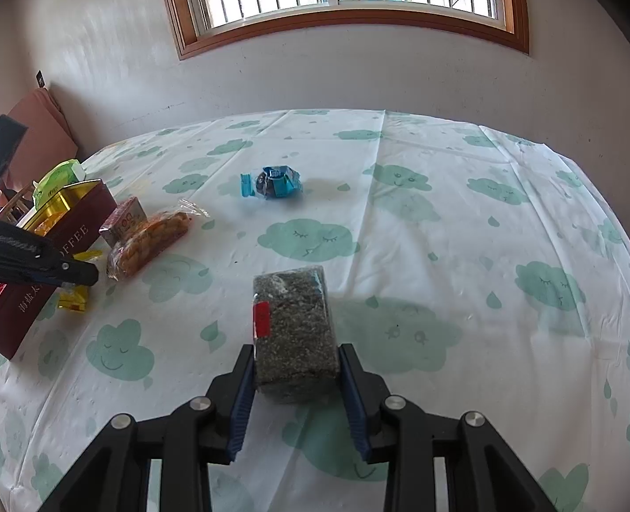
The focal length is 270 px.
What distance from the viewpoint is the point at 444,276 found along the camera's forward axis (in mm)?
157

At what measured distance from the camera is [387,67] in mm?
845

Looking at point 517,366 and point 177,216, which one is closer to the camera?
point 517,366

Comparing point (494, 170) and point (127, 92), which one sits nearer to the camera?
point (494, 170)

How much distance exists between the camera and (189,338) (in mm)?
142

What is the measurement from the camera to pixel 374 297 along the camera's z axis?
0.151 meters

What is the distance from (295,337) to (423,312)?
3.02 inches

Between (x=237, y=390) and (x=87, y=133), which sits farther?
(x=87, y=133)

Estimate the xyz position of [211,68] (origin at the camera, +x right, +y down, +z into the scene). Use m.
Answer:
(-0.471, -0.921, 1.014)

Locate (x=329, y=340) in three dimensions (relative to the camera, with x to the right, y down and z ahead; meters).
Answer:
(0.006, 0.034, 0.105)

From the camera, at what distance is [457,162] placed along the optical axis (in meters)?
0.269

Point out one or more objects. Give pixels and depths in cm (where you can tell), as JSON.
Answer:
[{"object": "yellow packet", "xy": [74, 297], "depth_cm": 15.0}, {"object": "blue candy", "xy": [273, 183], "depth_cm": 22.2}, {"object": "fried twists", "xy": [150, 240], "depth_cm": 19.1}, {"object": "tin", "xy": [36, 289]}, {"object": "dark speckled block", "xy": [293, 333], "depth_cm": 10.8}]

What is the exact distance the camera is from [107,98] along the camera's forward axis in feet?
3.988

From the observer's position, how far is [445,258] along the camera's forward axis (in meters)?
0.167

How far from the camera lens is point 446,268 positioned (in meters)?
0.161

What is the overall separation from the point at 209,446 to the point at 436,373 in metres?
0.106

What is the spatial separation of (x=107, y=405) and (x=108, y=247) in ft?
0.577

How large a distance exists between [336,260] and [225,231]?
9.6 centimetres
